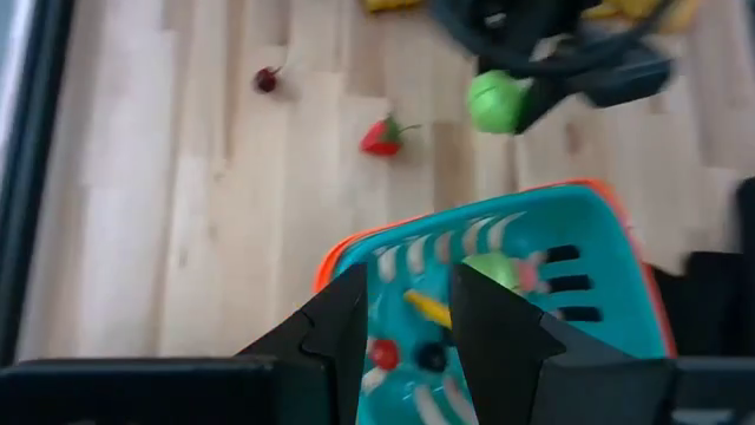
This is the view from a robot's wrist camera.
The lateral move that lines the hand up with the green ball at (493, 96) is 7.7 centimeters to the right.
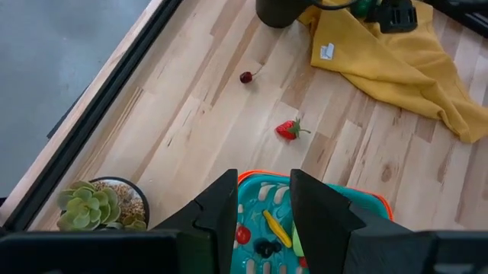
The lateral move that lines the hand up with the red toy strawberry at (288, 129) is 5.8 centimeters to the right.
